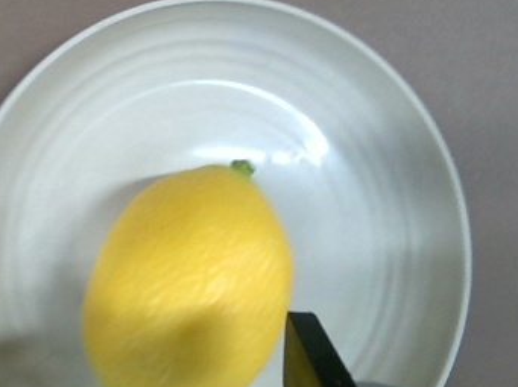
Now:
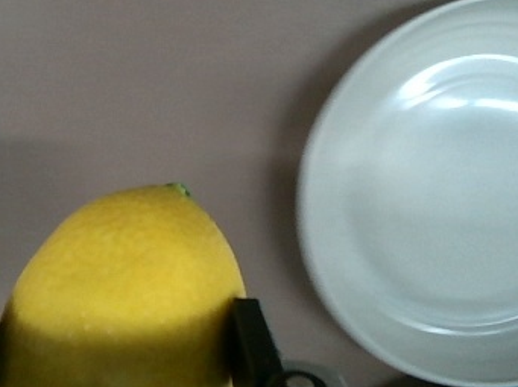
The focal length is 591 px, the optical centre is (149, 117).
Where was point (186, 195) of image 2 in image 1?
moved
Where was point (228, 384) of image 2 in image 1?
on the gripper
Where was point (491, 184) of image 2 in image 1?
hidden
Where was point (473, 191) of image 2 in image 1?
hidden
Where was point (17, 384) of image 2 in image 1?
moved
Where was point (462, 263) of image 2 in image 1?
hidden
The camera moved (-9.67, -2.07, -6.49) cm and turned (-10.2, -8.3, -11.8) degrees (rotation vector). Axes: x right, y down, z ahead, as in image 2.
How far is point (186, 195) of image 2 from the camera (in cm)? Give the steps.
Match in image 1: it moved, so can't triangulate
Depth ≈ 17.2 cm
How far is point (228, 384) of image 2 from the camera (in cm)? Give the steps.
Match in image 1: it moves with the camera, so can't triangulate
Depth ≈ 14.0 cm
